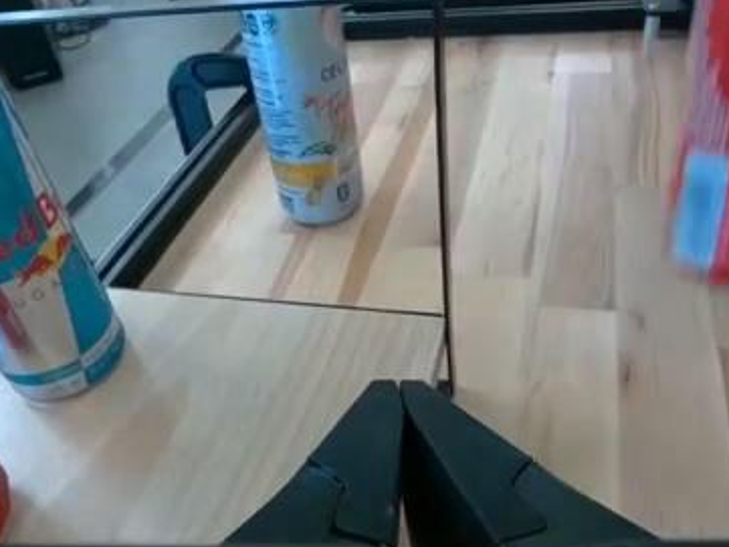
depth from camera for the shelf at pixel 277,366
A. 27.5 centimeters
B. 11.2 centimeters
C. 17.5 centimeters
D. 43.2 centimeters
A
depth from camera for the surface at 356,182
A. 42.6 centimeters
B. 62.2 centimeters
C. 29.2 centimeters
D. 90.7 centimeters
A
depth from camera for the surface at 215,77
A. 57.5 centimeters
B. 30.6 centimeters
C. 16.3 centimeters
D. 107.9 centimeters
A
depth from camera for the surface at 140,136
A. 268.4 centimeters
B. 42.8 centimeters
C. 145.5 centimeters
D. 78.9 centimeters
A
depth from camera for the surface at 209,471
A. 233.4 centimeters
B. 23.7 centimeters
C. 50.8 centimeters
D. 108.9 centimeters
B
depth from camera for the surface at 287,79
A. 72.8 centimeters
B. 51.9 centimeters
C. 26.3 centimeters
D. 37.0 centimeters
D
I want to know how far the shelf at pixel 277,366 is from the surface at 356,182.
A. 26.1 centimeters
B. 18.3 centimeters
B
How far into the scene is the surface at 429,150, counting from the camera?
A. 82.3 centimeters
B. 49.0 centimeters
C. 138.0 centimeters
B
